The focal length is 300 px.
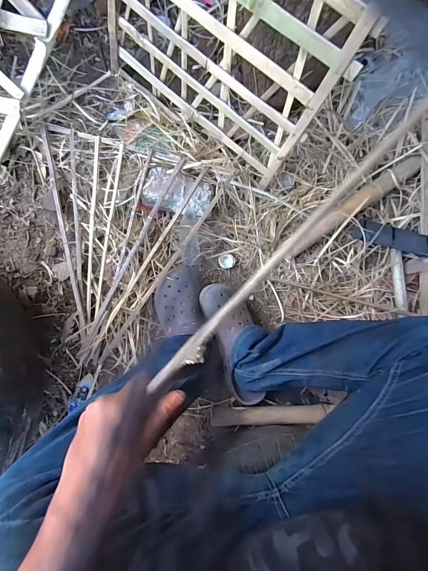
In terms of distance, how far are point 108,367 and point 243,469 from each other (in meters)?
0.354

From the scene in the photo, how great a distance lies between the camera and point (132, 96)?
0.736 m

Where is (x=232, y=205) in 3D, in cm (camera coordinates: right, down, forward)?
(4.6, -20.7, 74.3)

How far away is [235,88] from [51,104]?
475 millimetres

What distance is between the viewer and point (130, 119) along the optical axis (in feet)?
2.347

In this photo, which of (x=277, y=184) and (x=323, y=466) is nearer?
(x=323, y=466)

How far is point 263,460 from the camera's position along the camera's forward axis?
56.7 cm

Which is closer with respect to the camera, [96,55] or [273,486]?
[273,486]

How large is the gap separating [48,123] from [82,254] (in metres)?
0.352

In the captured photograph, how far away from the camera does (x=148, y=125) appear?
0.724 meters

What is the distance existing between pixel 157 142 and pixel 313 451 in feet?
2.393

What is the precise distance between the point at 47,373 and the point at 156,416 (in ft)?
1.599

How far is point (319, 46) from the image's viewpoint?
0.441 m

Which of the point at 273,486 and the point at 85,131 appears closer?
the point at 273,486

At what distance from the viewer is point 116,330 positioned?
68.4 cm

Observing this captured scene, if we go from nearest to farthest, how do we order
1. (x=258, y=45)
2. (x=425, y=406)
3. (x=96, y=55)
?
(x=425, y=406) < (x=258, y=45) < (x=96, y=55)

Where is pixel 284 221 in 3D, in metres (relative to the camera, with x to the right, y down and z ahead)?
(0.176, -0.164, 0.737)

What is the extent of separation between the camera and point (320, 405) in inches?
27.98

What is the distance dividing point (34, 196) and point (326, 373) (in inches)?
30.22

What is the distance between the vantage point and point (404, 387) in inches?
17.35

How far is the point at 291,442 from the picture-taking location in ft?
1.927

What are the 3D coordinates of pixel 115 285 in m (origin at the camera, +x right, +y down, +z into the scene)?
(-0.223, -0.002, 0.659)

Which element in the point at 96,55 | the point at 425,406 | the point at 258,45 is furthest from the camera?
the point at 96,55
